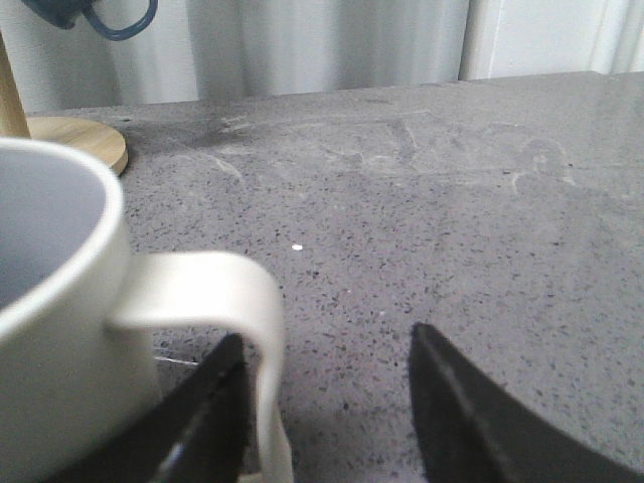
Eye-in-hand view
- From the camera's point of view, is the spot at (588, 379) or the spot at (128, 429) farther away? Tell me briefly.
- The spot at (588, 379), by depth.
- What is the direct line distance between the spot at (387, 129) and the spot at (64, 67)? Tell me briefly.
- 28.5 cm or so.
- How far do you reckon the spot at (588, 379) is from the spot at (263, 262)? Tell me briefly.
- About 14.4 cm apart.
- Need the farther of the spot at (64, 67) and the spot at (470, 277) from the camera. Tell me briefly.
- The spot at (64, 67), I'd say.
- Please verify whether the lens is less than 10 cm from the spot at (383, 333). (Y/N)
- N.
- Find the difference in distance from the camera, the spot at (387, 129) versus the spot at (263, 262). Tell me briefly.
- The gap is 16.0 cm.
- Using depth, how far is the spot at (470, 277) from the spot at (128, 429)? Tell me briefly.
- About 17.9 cm.
